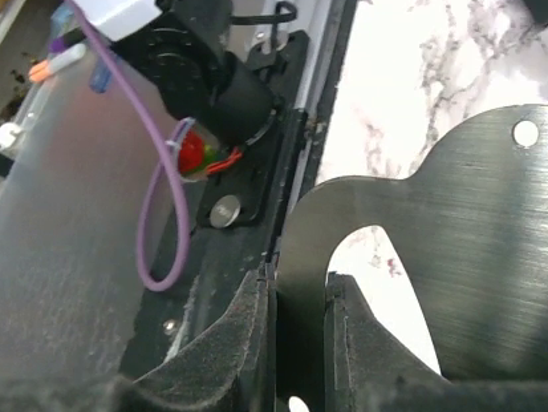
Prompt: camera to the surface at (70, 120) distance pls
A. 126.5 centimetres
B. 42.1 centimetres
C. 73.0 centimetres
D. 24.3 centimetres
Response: C. 73.0 centimetres

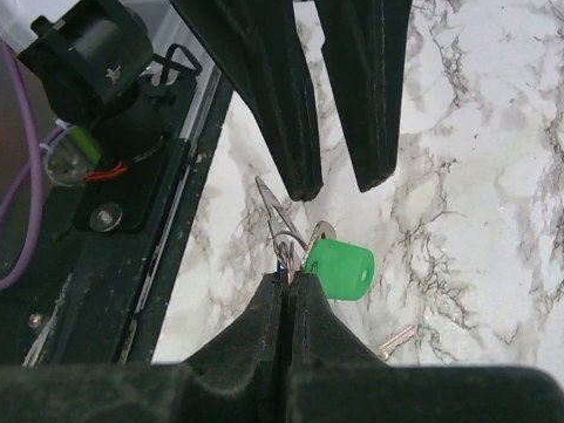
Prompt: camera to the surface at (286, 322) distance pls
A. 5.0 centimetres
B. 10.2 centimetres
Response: B. 10.2 centimetres

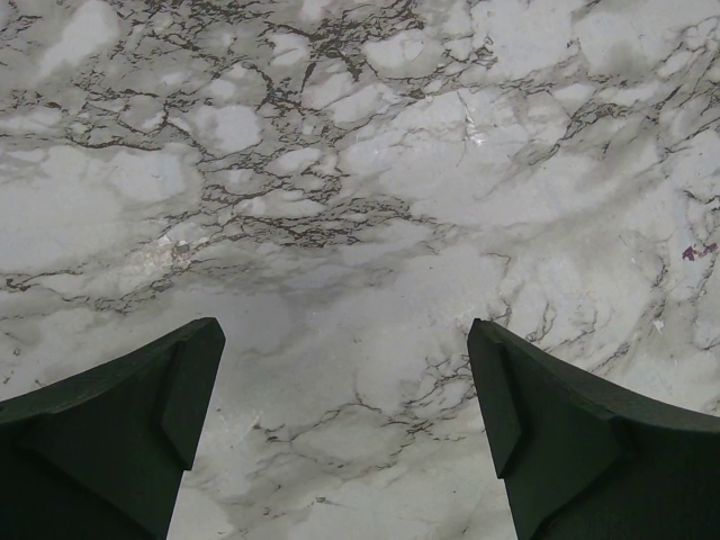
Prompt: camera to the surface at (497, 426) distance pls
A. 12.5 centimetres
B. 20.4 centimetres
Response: A. 12.5 centimetres

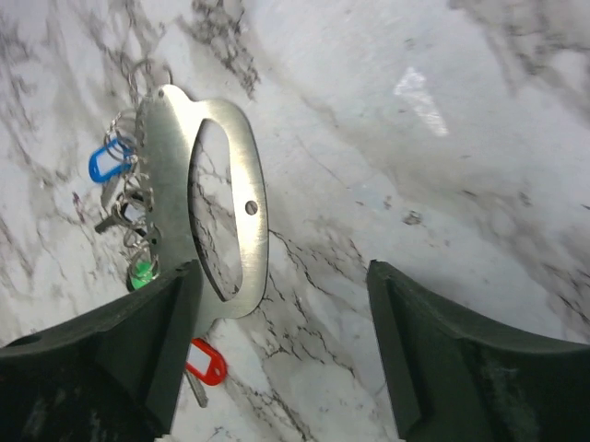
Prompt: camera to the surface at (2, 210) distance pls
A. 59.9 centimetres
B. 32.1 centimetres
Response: B. 32.1 centimetres

